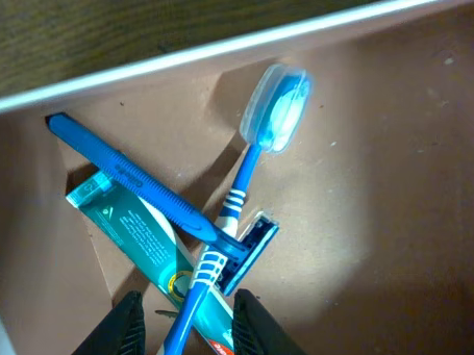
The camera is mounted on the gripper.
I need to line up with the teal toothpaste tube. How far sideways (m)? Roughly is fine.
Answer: Roughly 0.03 meters to the left.
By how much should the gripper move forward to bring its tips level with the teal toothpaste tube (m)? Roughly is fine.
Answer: That'd be 0.07 meters.
